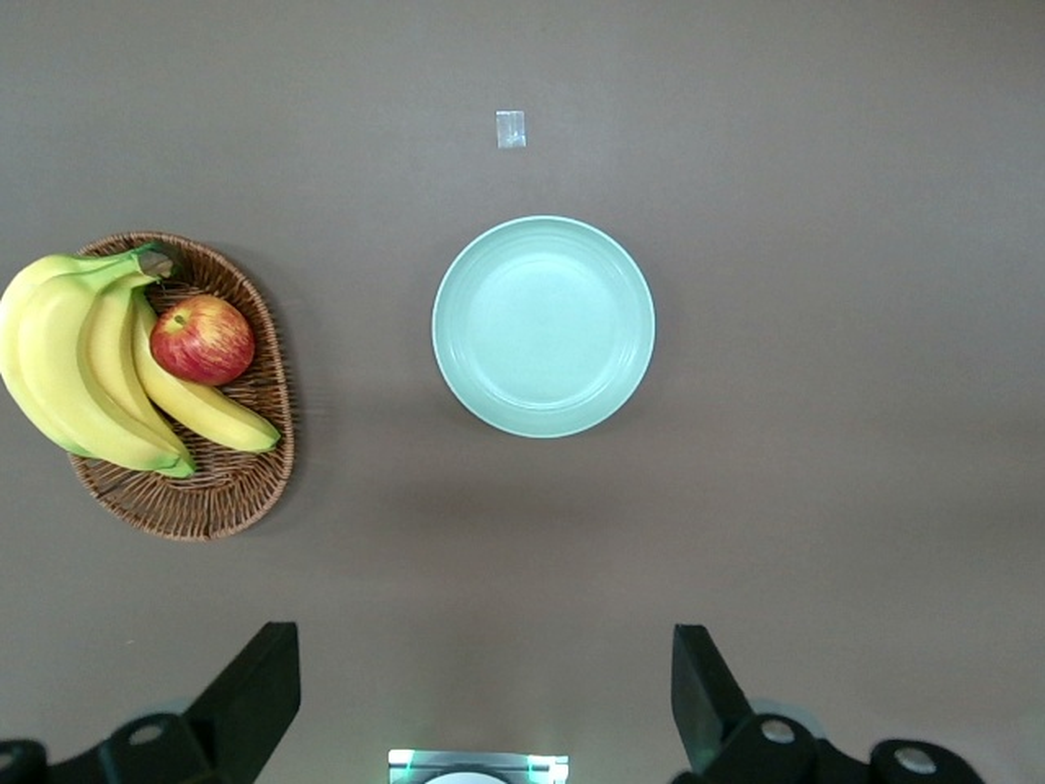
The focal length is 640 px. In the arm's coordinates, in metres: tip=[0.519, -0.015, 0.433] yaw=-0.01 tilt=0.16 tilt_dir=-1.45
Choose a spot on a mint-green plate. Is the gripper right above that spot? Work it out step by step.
Mint-green plate: at (542, 314)
Spot straight below the gripper: (505, 351)
Offset right in the picture: about 0.034 m
Offset up in the picture: about 0.032 m
Picture right, in the arm's axes = (cos(yaw), sin(yaw)) = (cos(-0.01), sin(-0.01)) = (1.000, -0.010)
Picture up, in the arm's axes = (-sin(yaw), cos(yaw)) = (0.010, 1.000)
Move = offset right * picture right + offset up * picture up = 0.034 * (1.000, -0.010) + 0.032 * (0.010, 1.000) = (0.034, 0.032) m
New position = tip + move = (0.519, -0.015) + (0.034, 0.032) = (0.553, 0.017) m
Length of the move = sqrt(0.034^2 + 0.032^2) = 0.047 m
Lined up (within 0.02 m)? 0.047 >= 0.02, so no
